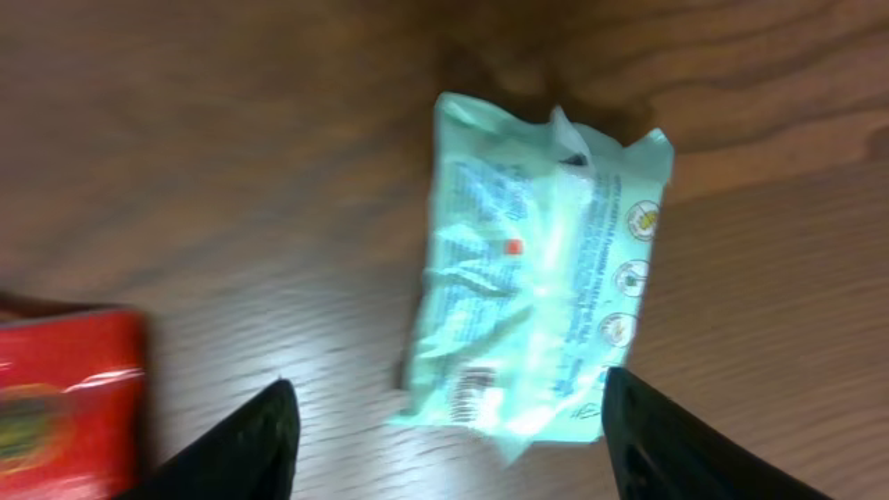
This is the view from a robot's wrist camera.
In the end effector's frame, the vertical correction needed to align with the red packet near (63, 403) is 1.6 inches down.
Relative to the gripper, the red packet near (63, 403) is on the left.
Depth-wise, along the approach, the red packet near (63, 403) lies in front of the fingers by 1.8 inches.
